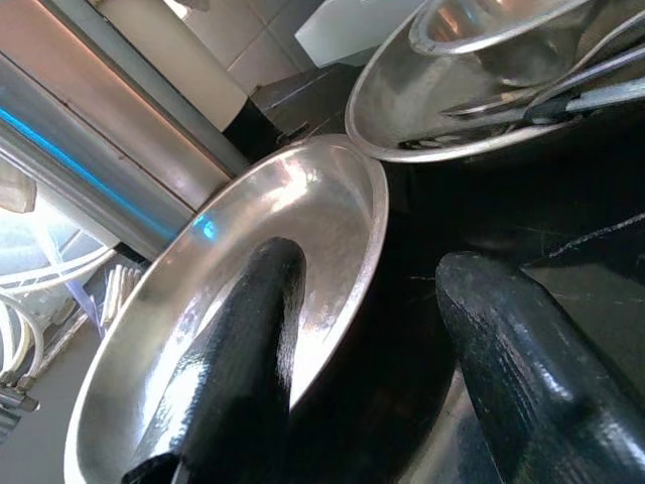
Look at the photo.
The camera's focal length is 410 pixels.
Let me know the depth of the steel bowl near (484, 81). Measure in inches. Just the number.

7.5

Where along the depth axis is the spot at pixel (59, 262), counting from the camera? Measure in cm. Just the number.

44.6

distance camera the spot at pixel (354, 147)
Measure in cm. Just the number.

18.4

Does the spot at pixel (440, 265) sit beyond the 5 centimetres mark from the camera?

yes

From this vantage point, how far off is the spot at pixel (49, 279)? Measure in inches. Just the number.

16.4

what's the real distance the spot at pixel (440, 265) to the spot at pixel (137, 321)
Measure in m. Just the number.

0.214

